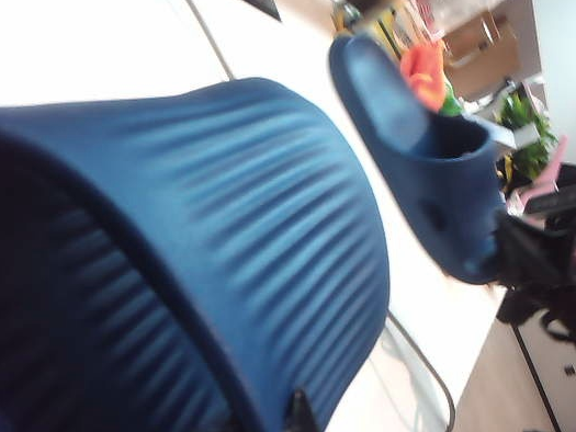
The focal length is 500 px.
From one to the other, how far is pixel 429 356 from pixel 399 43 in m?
0.524

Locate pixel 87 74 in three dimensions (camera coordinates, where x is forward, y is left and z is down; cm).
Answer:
(33.0, 12.9, -9.2)

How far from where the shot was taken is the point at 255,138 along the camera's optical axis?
118mm

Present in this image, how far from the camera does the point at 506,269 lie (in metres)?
0.482

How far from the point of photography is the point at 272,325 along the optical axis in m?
0.098

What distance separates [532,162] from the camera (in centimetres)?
146.9

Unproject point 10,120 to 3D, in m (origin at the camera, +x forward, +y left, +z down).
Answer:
(0.085, 0.045, -0.016)

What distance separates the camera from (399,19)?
82.9 centimetres

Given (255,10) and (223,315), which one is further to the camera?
(255,10)

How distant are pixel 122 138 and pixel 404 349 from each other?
1.831ft

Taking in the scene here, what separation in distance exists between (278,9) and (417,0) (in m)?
0.308

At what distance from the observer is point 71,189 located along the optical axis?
8.0cm

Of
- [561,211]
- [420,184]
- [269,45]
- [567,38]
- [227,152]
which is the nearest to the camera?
[227,152]

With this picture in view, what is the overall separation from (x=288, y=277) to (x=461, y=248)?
1.318ft

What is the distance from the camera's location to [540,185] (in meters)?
1.220

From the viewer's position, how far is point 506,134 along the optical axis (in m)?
1.384

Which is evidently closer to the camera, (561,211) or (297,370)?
(297,370)

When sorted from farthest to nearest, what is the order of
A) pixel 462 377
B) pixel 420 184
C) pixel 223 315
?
pixel 462 377
pixel 420 184
pixel 223 315

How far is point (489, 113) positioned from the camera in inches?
61.88

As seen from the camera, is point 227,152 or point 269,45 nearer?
point 227,152

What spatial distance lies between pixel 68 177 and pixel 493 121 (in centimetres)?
164.4

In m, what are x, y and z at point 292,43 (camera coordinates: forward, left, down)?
(0.661, -0.006, -0.231)

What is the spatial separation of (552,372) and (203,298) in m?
4.365
